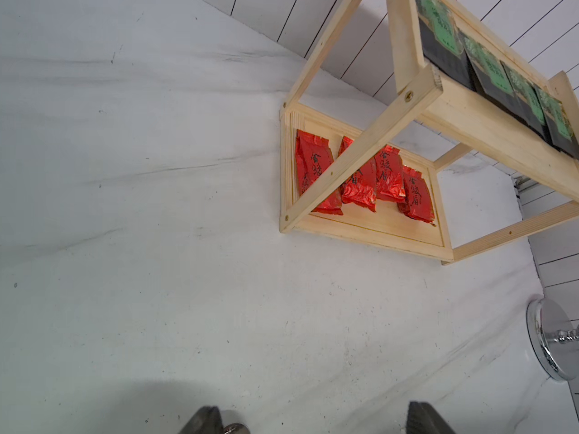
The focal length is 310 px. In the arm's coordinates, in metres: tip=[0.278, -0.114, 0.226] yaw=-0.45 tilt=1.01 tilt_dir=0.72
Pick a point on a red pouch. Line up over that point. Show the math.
Red pouch: at (313, 156)
Going straight down, the gripper lands at: (174, 400)
Gap right in the image ≈ 0.110 m
Gap up in the image ≈ 0.252 m
Image right, in the arm's axes = (cos(yaw), sin(yaw)) = (cos(-0.45), sin(-0.45)) = (0.900, -0.435)
Image up, in the arm's axes = (-sin(yaw), cos(yaw)) = (0.435, 0.900)
Move = gap right × image right + gap up × image up = 0.110 × (0.900, -0.435) + 0.252 × (0.435, 0.900) = (0.209, 0.179) m
New position = tip + move = (0.278, -0.114) + (0.209, 0.179) = (0.487, 0.065) m
Distance to move = √(0.209² + 0.179²) = 0.275 m
Lined up before the move (within 0.02 m)? 0.275 ≥ 0.02, so no
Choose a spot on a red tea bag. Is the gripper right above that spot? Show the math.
Red tea bag: at (359, 188)
Going straight down, the gripper lands at: (174, 400)
Gap right in the image ≈ 0.180 m
Gap up in the image ≈ 0.232 m
Image right, in the arm's axes = (cos(yaw), sin(yaw)) = (cos(-0.45), sin(-0.45)) = (0.900, -0.435)
Image up, in the arm's axes = (-sin(yaw), cos(yaw)) = (0.435, 0.900)
Move = gap right × image right + gap up × image up = 0.180 × (0.900, -0.435) + 0.232 × (0.435, 0.900) = (0.263, 0.131) m
New position = tip + move = (0.278, -0.114) + (0.263, 0.131) = (0.541, 0.017) m
Distance to move = √(0.263² + 0.131²) = 0.294 m
Lined up (within 0.02 m)? 0.294 ≥ 0.02, so no
